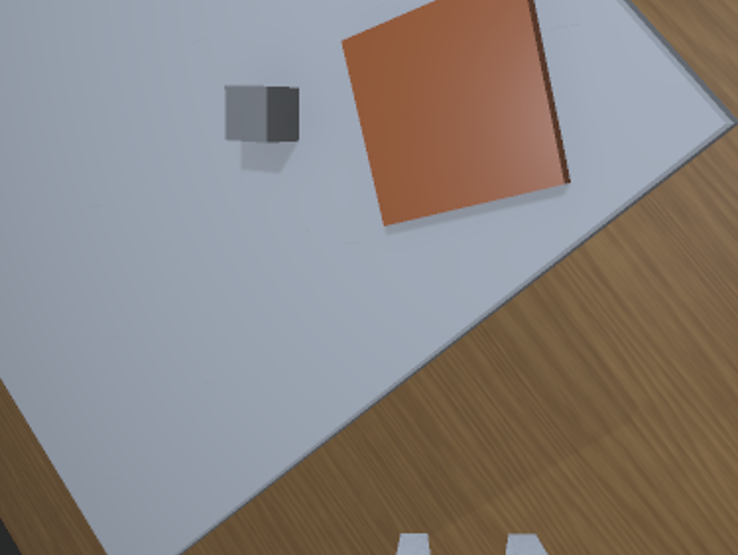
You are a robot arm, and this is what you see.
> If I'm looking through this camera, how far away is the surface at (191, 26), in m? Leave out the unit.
0.465
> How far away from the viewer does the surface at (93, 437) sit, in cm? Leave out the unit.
60.7
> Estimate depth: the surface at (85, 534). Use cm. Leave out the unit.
201.4
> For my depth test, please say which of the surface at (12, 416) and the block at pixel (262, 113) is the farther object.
surface at (12, 416)
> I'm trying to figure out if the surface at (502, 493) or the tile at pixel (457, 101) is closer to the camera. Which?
tile at pixel (457, 101)
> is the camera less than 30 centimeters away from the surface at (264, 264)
No
